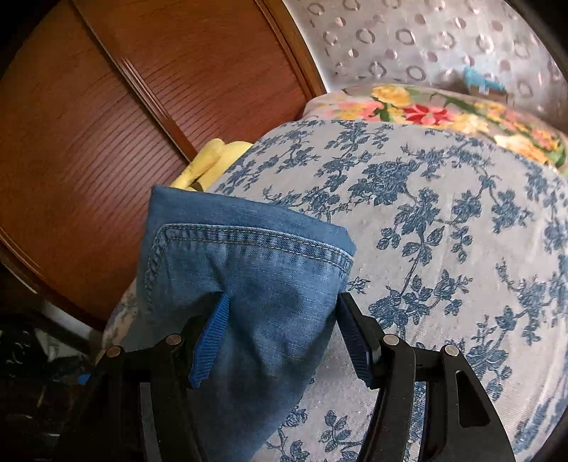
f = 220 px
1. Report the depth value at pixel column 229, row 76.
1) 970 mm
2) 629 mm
2) 629 mm
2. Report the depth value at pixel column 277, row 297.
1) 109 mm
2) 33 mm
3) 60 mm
1) 109 mm
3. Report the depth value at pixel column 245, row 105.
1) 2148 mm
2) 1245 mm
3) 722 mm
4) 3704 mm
3) 722 mm
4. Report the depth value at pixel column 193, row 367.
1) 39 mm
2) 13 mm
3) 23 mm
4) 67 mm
4) 67 mm
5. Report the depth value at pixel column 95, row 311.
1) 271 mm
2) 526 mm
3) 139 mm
2) 526 mm
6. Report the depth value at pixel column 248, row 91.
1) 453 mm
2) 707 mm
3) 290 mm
2) 707 mm
